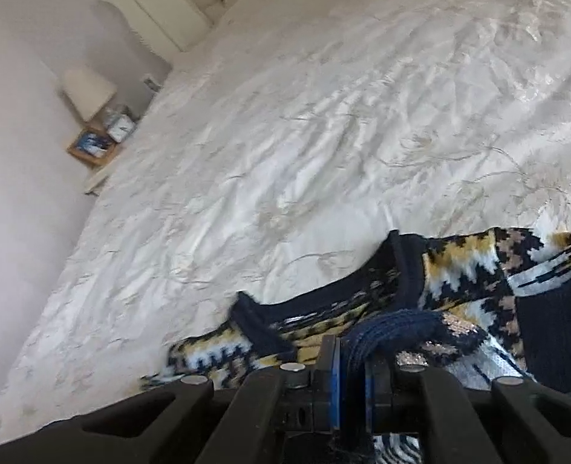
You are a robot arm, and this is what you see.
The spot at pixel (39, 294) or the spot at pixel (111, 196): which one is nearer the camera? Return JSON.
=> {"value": "spot at pixel (111, 196)"}
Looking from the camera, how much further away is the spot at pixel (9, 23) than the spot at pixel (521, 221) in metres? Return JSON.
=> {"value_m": 1.36}
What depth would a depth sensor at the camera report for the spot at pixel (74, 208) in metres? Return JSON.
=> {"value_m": 1.77}
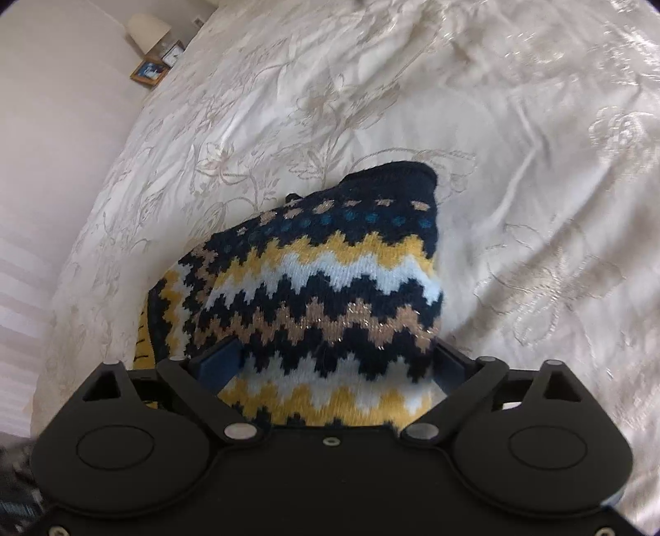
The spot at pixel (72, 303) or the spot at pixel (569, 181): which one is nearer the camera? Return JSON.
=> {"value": "spot at pixel (569, 181)"}
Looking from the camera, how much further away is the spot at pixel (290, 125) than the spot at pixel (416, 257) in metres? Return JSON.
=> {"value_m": 0.14}
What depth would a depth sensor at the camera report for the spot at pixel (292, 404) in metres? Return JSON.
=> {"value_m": 0.11}
